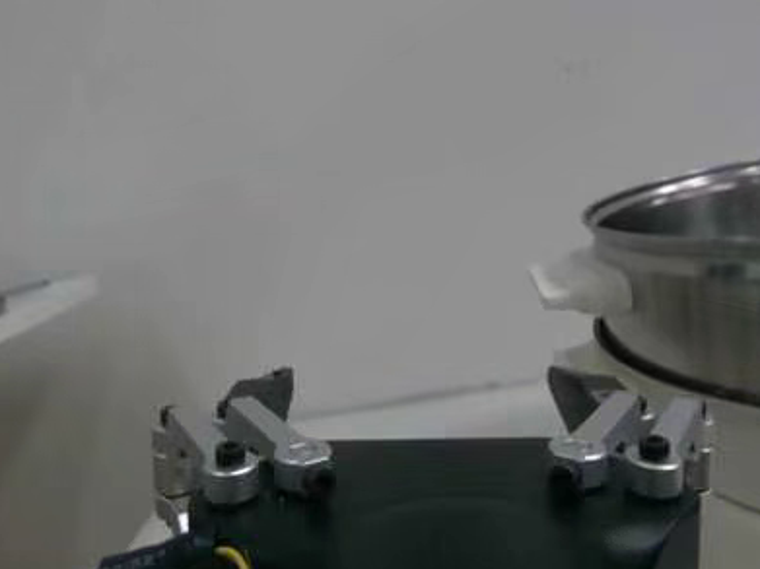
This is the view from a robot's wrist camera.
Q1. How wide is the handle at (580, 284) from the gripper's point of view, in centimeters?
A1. 5.2 centimeters

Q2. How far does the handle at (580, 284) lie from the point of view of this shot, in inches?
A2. 13.5 inches

